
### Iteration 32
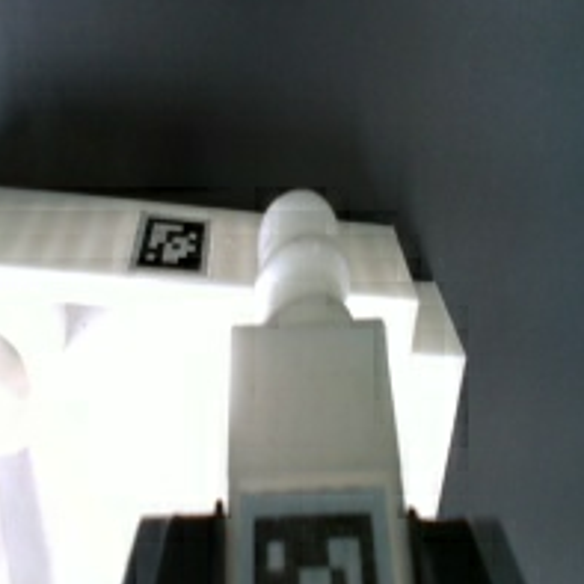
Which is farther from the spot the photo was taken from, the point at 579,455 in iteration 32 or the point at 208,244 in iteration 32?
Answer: the point at 579,455 in iteration 32
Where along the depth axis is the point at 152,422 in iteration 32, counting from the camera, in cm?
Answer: about 19.4 cm

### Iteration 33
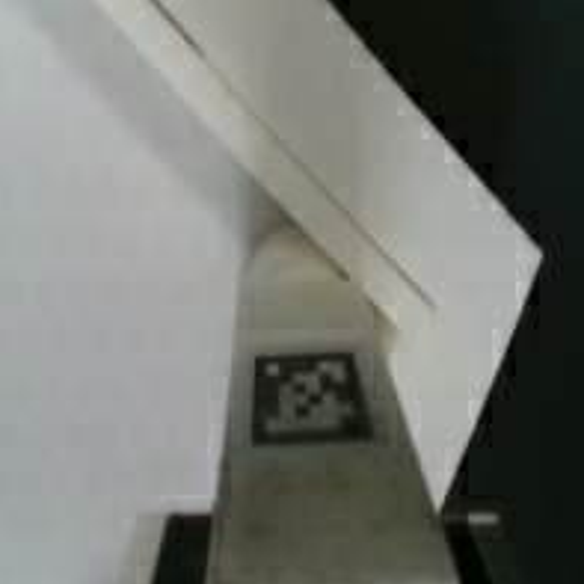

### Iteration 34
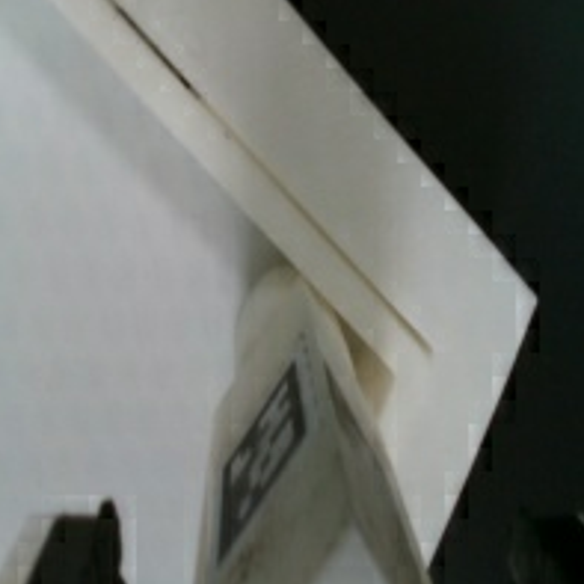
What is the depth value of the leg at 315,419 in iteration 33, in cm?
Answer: about 7.3 cm
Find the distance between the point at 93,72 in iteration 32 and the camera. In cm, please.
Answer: about 15.4 cm
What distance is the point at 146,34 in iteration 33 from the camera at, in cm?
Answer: about 10.6 cm
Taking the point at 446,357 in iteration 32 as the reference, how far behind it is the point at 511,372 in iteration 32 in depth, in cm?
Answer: about 4.2 cm
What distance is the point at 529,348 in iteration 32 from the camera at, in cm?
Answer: about 20.0 cm
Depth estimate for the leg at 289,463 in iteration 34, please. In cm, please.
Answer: about 7.6 cm
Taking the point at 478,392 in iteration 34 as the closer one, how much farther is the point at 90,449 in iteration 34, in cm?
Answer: about 2.1 cm
